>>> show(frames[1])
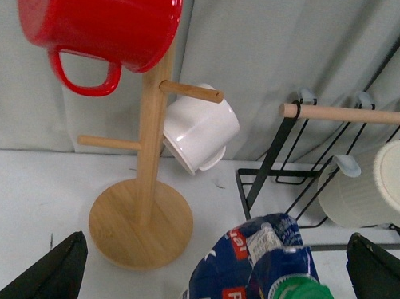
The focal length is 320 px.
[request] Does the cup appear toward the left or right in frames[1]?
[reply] left
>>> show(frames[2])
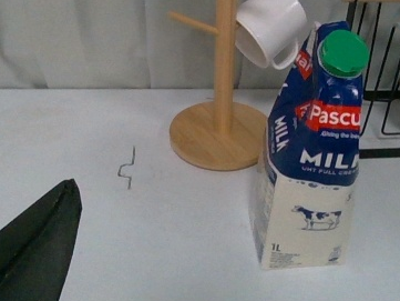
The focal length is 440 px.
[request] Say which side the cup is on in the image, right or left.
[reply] right
